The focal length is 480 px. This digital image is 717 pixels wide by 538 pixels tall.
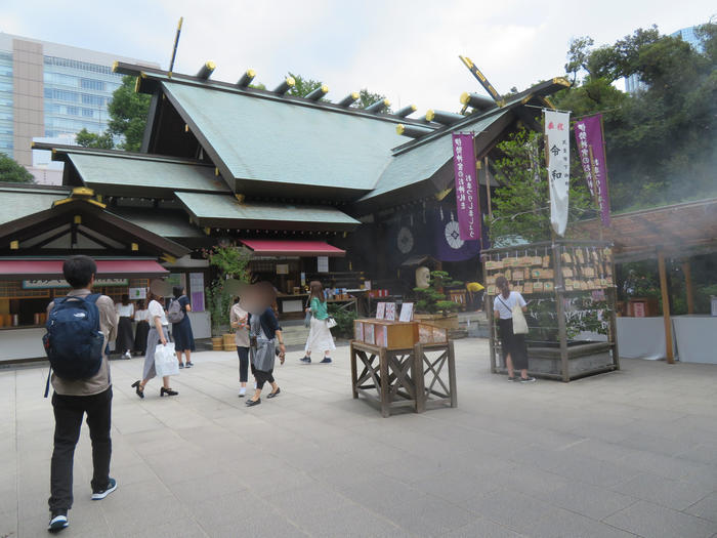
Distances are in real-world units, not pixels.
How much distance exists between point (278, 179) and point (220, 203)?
1952 mm

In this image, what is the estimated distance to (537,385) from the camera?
23.1ft

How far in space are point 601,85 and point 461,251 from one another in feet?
38.4

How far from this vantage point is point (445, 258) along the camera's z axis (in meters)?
16.2

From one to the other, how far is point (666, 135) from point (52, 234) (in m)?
22.5

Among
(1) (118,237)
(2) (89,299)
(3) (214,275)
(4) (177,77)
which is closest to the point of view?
(2) (89,299)

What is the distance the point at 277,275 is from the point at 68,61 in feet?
251

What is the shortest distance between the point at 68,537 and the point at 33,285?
35.9 ft

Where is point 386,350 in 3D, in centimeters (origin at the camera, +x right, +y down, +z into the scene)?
(33, 96, 559)

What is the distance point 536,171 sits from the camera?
842 centimetres

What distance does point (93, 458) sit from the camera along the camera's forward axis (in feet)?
11.5

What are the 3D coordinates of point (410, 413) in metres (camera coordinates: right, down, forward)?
(0.63, 1.75, 5.75)

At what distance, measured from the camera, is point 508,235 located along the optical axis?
8.52 m

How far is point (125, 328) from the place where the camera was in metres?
12.2

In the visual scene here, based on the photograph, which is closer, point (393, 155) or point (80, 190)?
point (80, 190)

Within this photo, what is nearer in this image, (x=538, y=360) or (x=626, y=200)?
(x=538, y=360)

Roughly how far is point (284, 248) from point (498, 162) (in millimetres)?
7331

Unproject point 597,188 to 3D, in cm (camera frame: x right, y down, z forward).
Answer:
(447, -151, 888)

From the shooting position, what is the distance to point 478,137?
15.4m

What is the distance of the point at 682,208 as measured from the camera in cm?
795

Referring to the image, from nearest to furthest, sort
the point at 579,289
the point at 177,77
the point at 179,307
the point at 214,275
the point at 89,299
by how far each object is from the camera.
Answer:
the point at 89,299 < the point at 579,289 < the point at 179,307 < the point at 214,275 < the point at 177,77

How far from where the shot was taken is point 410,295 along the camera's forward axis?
55.4ft
